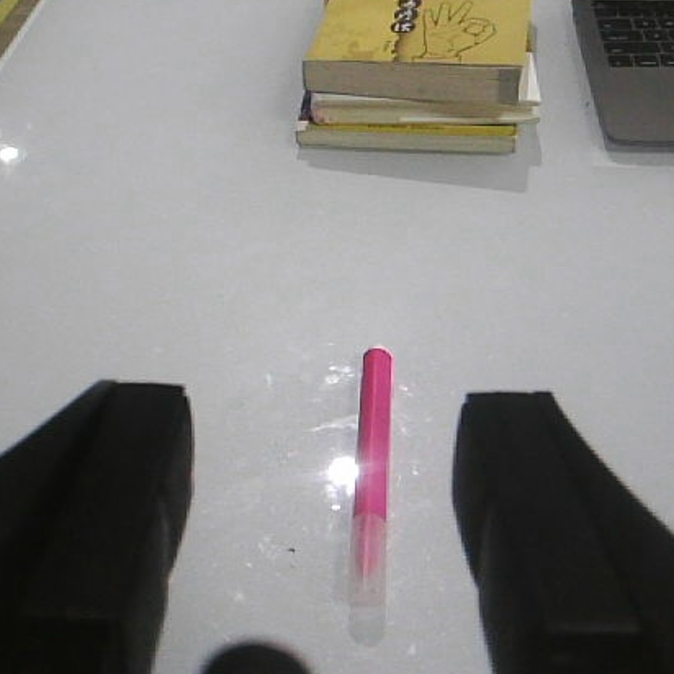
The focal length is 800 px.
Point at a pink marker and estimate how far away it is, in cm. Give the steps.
Position in the image: (378, 365)
Edge pixels: (367, 604), (375, 348)
Size in pixels = √((375 - 367)² + (604 - 348)²) = 256 px
Real size ≈ 12.5 cm
Depth = focal length · real size / size in pixels = 800 · 12.5 / 256 = 39.1 cm
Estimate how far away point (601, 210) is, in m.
0.512
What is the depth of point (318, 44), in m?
0.550
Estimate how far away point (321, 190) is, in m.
0.539
